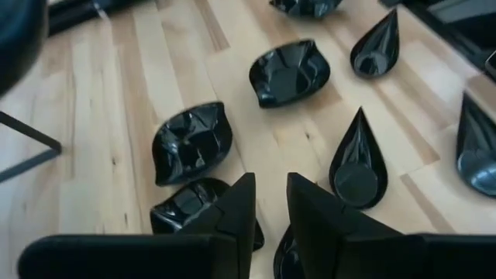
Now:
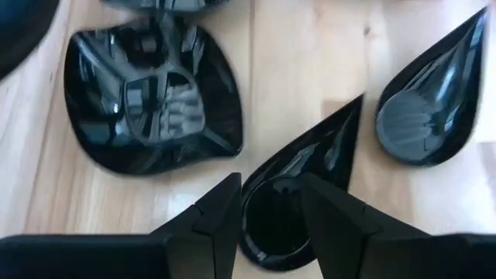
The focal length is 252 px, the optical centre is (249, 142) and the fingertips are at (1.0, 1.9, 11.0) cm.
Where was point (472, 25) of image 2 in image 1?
[358, 118]
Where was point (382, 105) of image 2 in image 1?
[334, 176]
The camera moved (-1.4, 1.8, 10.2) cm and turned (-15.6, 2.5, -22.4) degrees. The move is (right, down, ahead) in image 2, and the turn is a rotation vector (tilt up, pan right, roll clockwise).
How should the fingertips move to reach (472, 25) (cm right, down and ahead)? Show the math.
In image 1: (358, 118)
Lens distortion: small
Without the rotation = (358, 118) rotated by (15.6, -2.5, 22.4) degrees = (364, 92)
Shift in x = 364 - 472 = -108 px
Pixels from centre = 364 - 249 = 115 px
Depth = (focal length * move right - pixels from centre * move ahead) / shift = (252 * (-1.4) - 115 * 10.2) / (-108) = (-352.8 - 1173) / (-108) = -1525.8 / (-108) = 14.1 cm
Right of the camera = (x - centre x) * depth / focal length = (472 - 249) * 14.1 / 252 = 12.5 cm
Down from the camera = (y - centre y) * depth / focal length = (25 - 142) * 14.1 / 252 = -6.5 cm
From the fingertips = (right, down, depth) - fingertips = (12.5, -6.5, 14.1) - (1.0, 1.9, 11.0) = (11.5, -8.4, 3.1) cm
Is that point where the fingertips would close? no
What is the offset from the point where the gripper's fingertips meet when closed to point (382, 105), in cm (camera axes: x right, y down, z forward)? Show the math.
In image 1: (334, 176)
Lens distortion: small
Without the rotation = (334, 176) rotated by (15.6, -2.5, 22.4) degrees = (315, 136)
Shift in x = 315 - 382 = -67 px
Pixels from centre = 315 - 249 = 66 px
Depth = (focal length * move right - pixels from centre * move ahead) / shift = (252 * (-1.4) - 66 * 10.2) / (-67) = (-352.8 - 673.2) / (-67) = -1026 / (-67) = 15.3 cm
Right of the camera = (x - centre x) * depth / focal length = (382 - 249) * 15.3 / 252 = 8.1 cm
Down from the camera = (y - centre y) * depth / focal length = (105 - 142) * 15.3 / 252 = -2.2 cm
From the fingertips = (right, down, depth) - fingertips = (8.1, -2.2, 15.3) - (1.0, 1.9, 11.0) = (7.1, -4.1, 4.3) cm
Is that point where the fingertips would close? no
